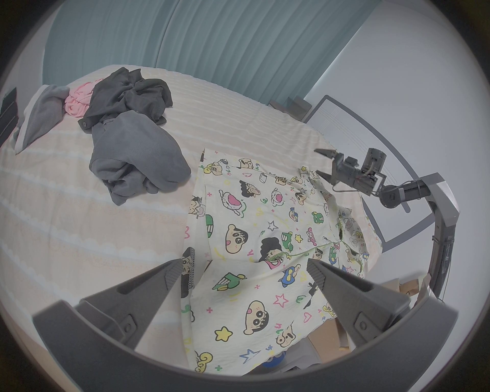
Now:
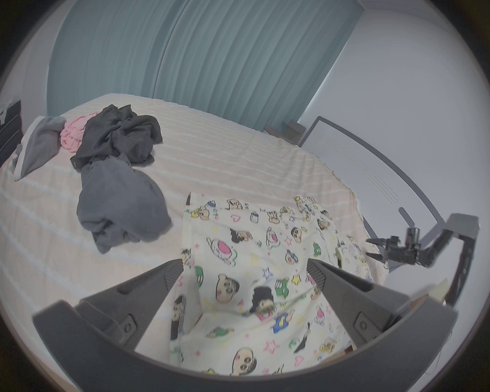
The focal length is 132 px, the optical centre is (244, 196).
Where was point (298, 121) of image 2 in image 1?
[305, 98]
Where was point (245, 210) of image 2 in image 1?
[255, 170]
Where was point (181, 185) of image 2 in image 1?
[194, 144]
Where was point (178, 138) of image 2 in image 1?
[186, 103]
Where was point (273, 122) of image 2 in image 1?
[279, 98]
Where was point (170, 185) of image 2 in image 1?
[184, 143]
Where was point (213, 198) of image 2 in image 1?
[226, 156]
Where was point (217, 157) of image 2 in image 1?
[226, 123]
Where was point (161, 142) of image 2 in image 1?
[171, 106]
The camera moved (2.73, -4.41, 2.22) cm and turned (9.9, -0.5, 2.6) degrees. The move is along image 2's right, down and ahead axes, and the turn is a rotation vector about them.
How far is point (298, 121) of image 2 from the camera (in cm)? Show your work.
Same point in image 1: (305, 98)
Lens distortion: too large to triangulate
Depth: about 153.1 cm
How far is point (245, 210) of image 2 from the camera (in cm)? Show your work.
Same point in image 1: (255, 170)
Lens distortion: small
Without the rotation = (255, 170) rotated by (-9.9, 0.5, -2.6) degrees = (255, 193)
Shift in y = 193 - 210 = -17 px
Pixels from centre = 193 - 196 = -3 px
Depth = (focal length * move down - pixels from centre * move ahead) / shift = (132 * (-4.41) - (-3) * 2.22) / (-17) = (-582.12 - (-6.66)) / (-17) = -575.46 / (-17) = 33.9 cm
